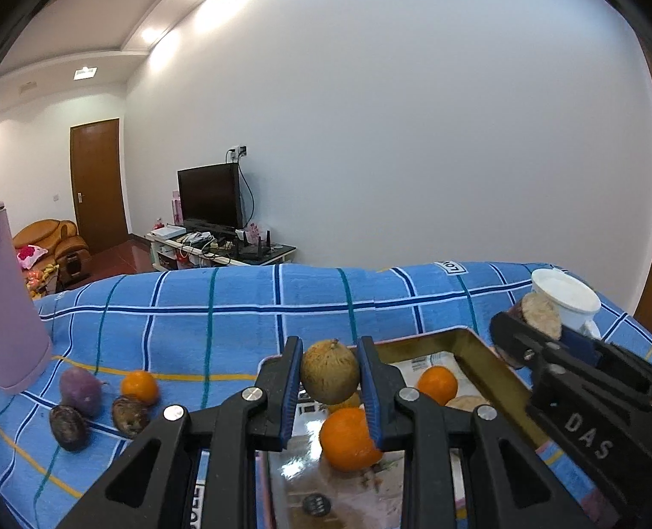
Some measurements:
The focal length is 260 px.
**What is the depth value of the tray at [482, 350]? No need to be exact.**
8in

**What is the depth value of the brownish round fruit at [330, 371]? No need to be exact.**
4in

**What is the depth value of the surface at [150, 95]? No need to be exact.**
85in

